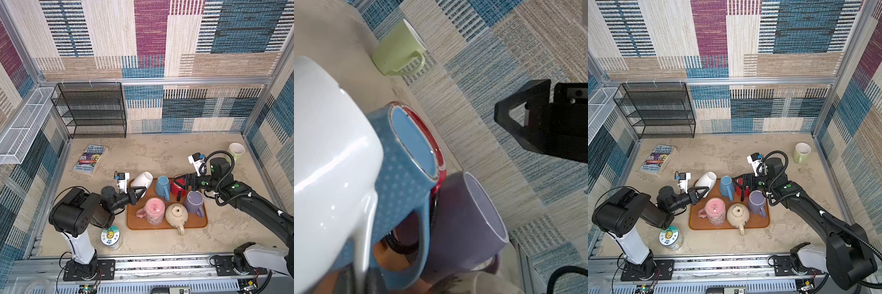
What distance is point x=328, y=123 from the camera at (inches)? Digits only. 3.1
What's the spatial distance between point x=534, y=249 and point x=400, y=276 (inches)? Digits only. 25.2
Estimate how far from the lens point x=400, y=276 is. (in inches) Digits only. 8.6
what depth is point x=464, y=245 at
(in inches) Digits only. 11.5
